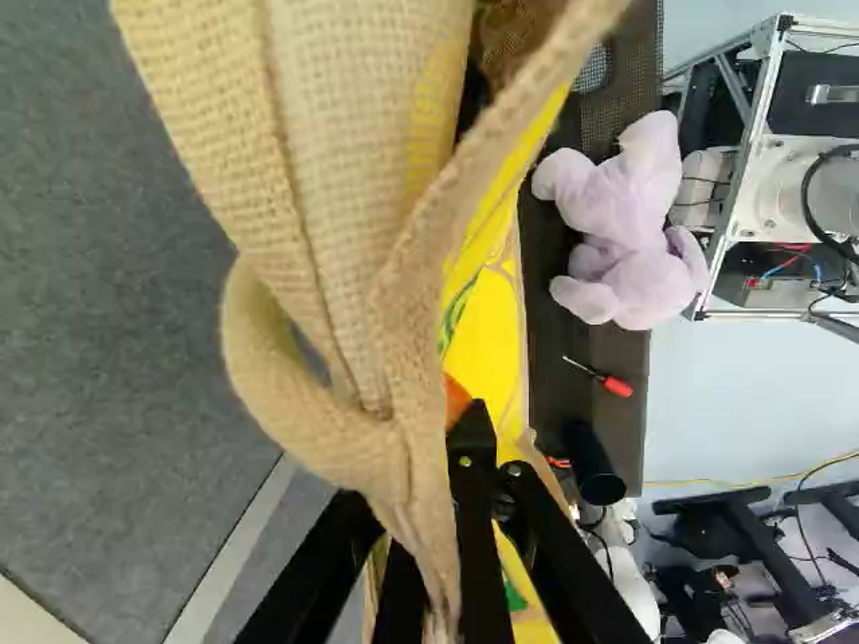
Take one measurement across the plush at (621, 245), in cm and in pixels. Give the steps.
Actual size ≈ 24.0 cm
Endpoints: (604, 161), (639, 329)
Apparent size = sqrt((639 - 604)^2 + (329 - 161)^2) = 172 px
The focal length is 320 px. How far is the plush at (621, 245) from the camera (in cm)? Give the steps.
Depth = focal length * actual size / apparent size = 320 * 24.0 / 172 = 44.7 cm
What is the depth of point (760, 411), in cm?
146.7
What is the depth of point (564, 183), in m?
0.473
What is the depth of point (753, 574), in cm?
198.3
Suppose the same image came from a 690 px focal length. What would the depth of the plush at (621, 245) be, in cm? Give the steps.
Depth = focal length * actual size / apparent size = 690 * 24.0 / 172 = 96.3 cm
